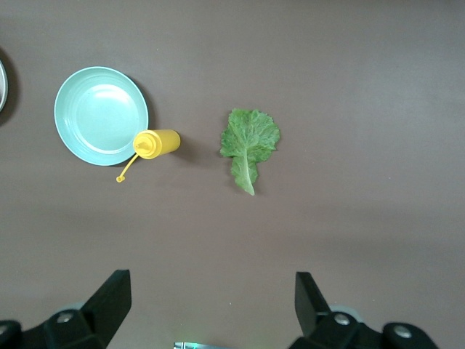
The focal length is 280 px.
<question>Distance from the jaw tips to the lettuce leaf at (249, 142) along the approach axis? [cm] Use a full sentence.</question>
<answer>Counting only the direction the gripper points, the lettuce leaf at (249, 142) is ahead of the jaw tips by 41.7 centimeters.</answer>
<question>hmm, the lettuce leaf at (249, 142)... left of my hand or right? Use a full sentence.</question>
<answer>For alignment with the lettuce leaf at (249, 142), the direction of travel is right.</answer>
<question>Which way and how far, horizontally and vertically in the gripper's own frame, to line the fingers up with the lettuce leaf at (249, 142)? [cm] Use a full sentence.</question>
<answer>To line the gripper up with the lettuce leaf at (249, 142) in its own frame, it should move 4.5 centimeters right and 8.0 centimeters up.</answer>
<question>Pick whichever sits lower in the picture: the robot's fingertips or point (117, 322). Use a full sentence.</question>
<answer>Point (117, 322) is lower in the picture.</answer>
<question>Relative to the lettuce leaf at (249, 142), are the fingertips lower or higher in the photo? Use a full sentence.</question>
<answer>In the photo, the fingertips appear lower than the lettuce leaf at (249, 142).</answer>
